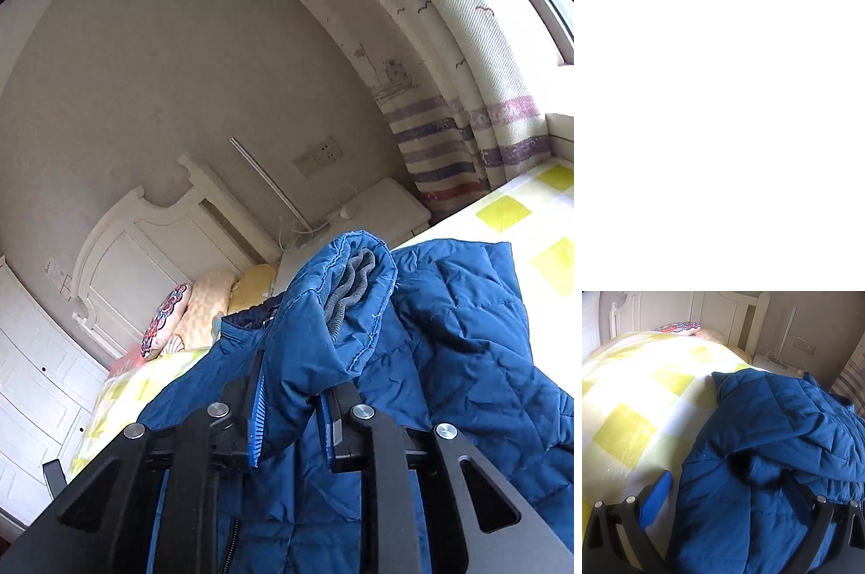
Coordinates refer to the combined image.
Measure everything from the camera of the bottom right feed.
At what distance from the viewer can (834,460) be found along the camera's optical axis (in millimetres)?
87

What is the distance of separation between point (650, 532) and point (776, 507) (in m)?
0.116

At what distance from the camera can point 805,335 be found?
0.626 meters

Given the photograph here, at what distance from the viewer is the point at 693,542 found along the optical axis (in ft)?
0.238

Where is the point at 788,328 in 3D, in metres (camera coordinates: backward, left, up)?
(-0.601, -0.412, 0.681)

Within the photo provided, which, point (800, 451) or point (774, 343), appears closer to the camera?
point (800, 451)

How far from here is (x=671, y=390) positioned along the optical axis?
169 mm

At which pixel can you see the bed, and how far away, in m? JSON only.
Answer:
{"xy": [624, 389], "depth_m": 0.127}

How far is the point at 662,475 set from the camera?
10.1 centimetres

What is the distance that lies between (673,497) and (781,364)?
0.945m

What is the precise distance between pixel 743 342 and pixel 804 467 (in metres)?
0.973

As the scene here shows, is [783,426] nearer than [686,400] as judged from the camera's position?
Yes

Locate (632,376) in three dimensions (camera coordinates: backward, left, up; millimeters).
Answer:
(-139, 122, 75)

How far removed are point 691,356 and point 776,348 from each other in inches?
33.41

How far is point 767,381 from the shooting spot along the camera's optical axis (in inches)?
5.77

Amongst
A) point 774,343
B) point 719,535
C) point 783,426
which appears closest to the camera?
point 719,535

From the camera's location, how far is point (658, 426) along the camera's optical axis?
140mm

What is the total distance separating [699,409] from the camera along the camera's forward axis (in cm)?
17.6
